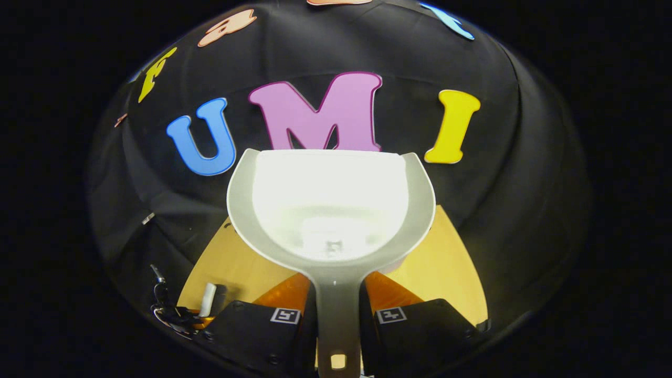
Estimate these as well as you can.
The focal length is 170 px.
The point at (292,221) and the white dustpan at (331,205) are 4.5cm apart.
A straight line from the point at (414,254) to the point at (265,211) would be 33.1cm long.
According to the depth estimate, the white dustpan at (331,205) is 17.5cm from the camera.
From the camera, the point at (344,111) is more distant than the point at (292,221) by 12.8cm.
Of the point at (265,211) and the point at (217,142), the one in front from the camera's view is the point at (265,211).
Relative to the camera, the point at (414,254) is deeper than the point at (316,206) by 15.6cm.
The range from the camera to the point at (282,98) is 27.3cm.
